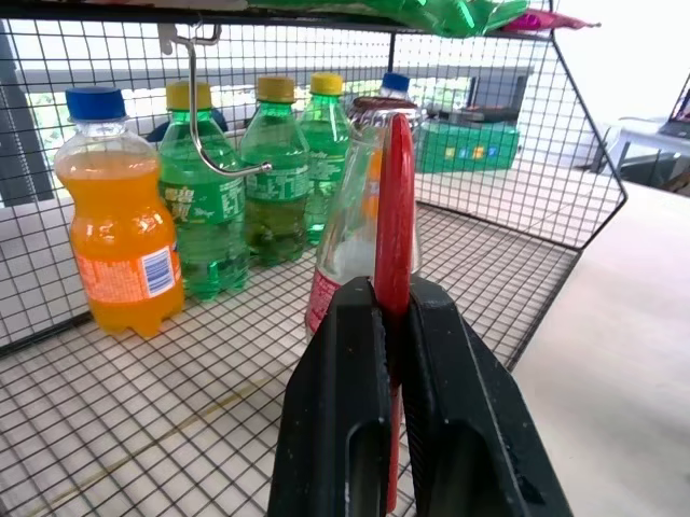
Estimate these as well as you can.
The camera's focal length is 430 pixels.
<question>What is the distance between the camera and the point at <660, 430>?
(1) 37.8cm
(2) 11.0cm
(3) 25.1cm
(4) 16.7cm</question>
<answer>(3)</answer>
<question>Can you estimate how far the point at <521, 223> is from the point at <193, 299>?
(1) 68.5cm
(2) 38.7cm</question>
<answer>(2)</answer>
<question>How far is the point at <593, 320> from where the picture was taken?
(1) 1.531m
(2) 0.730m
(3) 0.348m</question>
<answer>(3)</answer>
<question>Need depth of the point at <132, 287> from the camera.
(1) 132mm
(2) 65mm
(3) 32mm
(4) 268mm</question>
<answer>(4)</answer>
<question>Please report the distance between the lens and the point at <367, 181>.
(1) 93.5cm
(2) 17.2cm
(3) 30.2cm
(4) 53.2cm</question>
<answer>(2)</answer>
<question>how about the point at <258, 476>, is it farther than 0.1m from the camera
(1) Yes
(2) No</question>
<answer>(1)</answer>
